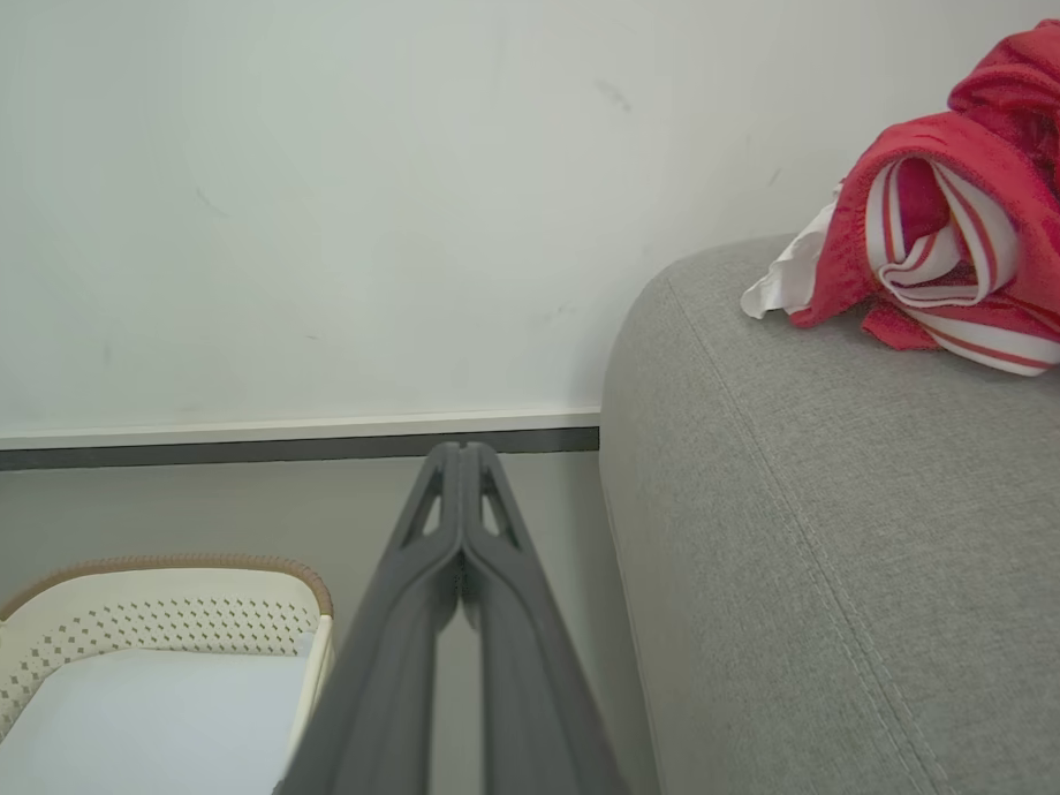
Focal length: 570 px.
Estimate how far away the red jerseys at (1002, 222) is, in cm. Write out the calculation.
True size ≈ 15.3 cm
Endpoints: (972, 360), (1047, 21)
Apparent size = √((1047 - 972)² + (360 - 21)²) = 347 px
Depth = focal length · true size / apparent size = 570 · 15.3 / 347 = 25.1 cm
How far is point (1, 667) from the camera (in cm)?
45.3
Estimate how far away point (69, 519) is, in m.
0.765
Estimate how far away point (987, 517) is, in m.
0.210
